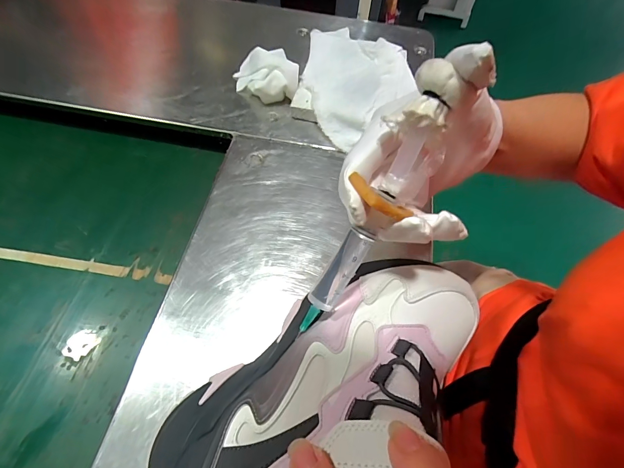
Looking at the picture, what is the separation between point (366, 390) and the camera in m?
0.173

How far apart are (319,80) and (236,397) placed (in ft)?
1.230

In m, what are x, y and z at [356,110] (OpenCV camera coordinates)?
(0.053, -0.148, 0.405)

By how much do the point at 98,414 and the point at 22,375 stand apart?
0.253 feet

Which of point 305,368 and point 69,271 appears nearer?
point 305,368

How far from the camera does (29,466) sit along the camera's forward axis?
25.9 centimetres

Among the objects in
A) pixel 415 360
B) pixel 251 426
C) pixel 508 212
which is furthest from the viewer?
pixel 508 212

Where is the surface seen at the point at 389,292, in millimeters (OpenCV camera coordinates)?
(51, 38, 222)

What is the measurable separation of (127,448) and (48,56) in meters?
0.878

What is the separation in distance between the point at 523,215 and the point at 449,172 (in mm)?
385

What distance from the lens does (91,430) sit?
0.905ft

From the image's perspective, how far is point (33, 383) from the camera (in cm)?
28.9

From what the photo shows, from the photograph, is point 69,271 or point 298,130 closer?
point 69,271

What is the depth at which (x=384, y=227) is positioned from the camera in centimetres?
19.5

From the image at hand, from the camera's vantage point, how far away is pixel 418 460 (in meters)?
0.123

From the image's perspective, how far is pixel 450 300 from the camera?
230 millimetres

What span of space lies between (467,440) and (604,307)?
22.3 centimetres

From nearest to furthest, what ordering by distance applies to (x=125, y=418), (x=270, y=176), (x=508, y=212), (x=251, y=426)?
(x=251, y=426), (x=125, y=418), (x=270, y=176), (x=508, y=212)

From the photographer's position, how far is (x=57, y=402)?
28.3 centimetres

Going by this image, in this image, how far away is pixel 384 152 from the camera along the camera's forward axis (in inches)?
8.22

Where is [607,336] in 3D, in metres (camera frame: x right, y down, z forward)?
(0.180, 0.062, 0.206)

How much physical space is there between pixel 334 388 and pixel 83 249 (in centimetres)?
31.5

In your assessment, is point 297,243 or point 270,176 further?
point 270,176
